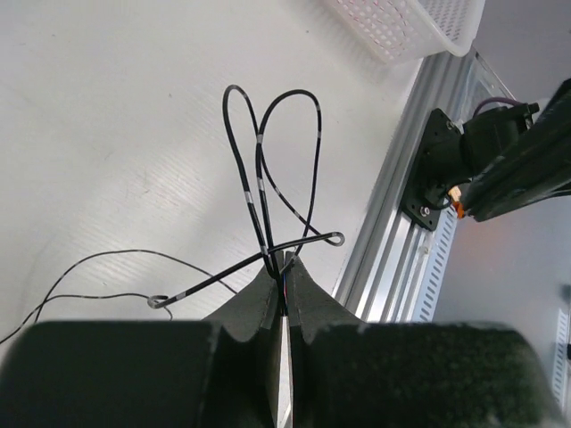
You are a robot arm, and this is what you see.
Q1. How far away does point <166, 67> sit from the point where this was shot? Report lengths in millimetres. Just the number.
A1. 337

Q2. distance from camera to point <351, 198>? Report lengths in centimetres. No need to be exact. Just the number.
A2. 44

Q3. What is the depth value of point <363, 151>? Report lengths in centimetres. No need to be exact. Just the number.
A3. 46

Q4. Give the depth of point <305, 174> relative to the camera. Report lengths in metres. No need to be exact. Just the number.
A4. 0.40

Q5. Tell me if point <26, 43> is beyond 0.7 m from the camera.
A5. No

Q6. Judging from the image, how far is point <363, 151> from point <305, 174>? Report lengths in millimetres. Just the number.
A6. 104

